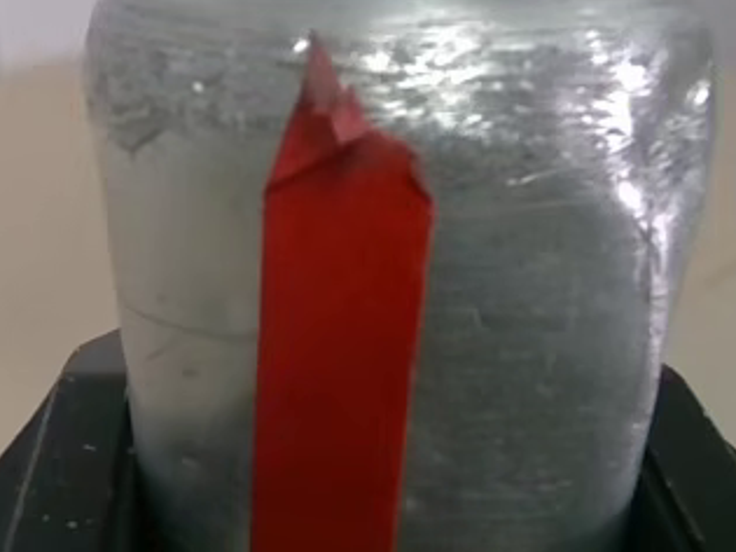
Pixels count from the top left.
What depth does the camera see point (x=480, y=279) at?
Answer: 5.8 centimeters.
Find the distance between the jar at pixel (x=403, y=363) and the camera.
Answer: The depth is 5.8 centimeters.
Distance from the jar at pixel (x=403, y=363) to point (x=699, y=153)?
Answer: Straight line: 2.5 centimeters.
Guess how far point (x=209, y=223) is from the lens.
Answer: Estimated at 5.9 centimeters.
